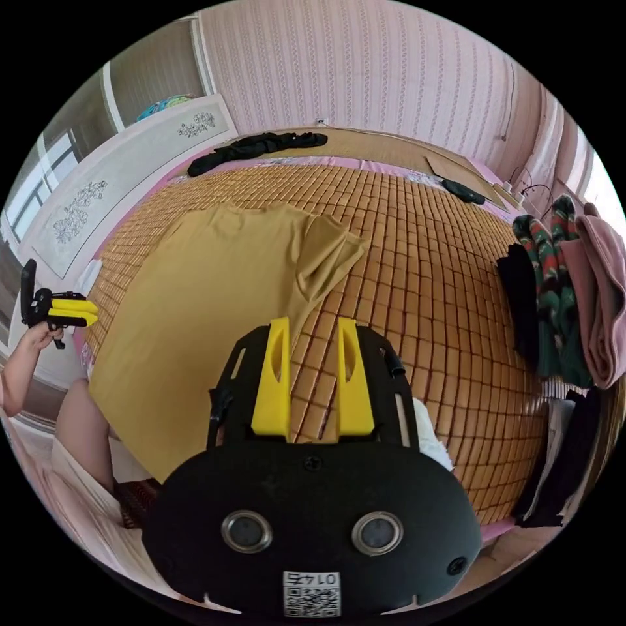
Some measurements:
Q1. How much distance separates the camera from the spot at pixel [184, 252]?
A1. 36.1 cm.

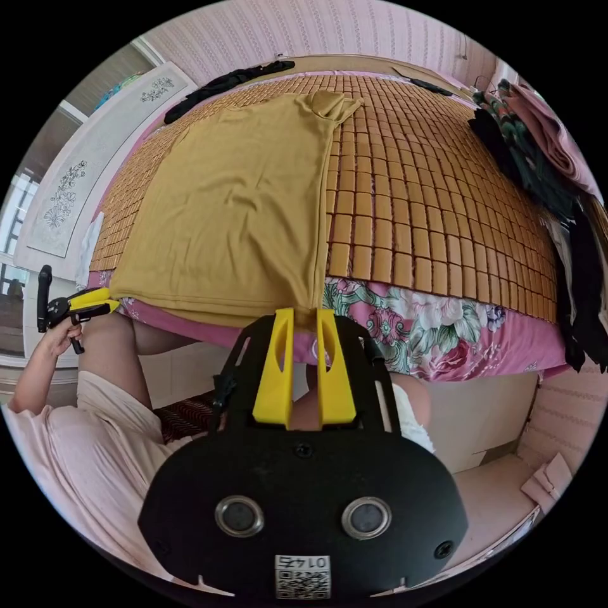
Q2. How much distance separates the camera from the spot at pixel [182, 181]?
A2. 25.0 cm.

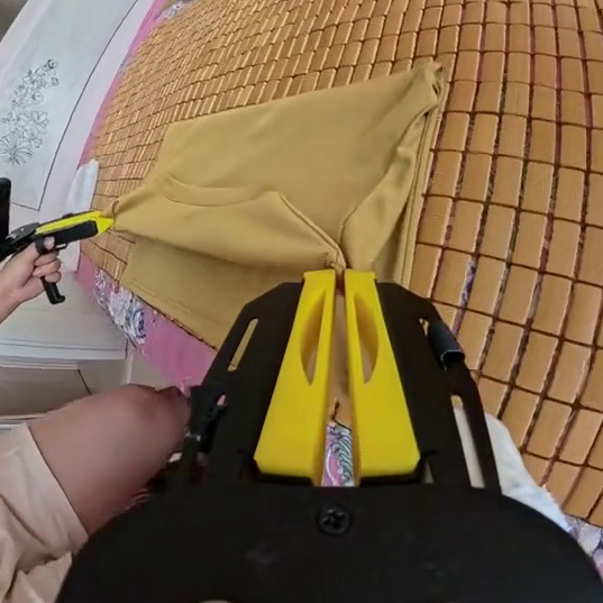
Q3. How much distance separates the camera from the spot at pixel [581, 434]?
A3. 15.1 cm.

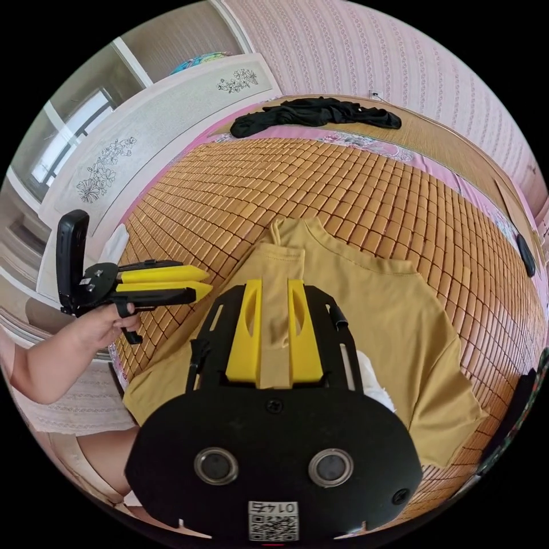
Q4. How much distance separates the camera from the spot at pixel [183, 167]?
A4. 56.5 cm.

